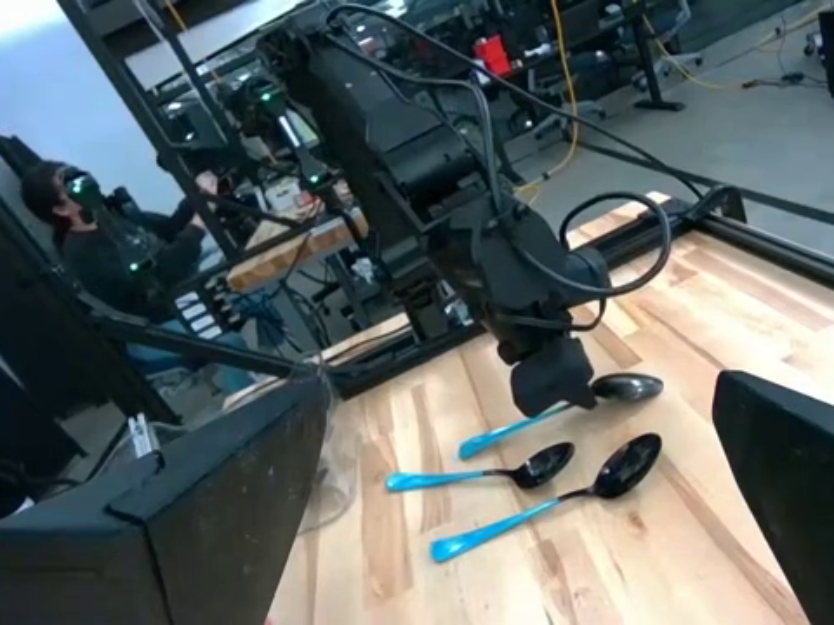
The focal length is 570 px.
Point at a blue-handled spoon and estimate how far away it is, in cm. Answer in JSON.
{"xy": [628, 466], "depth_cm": 43.3}
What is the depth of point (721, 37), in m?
5.61
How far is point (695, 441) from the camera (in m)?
0.45
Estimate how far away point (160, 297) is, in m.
1.92
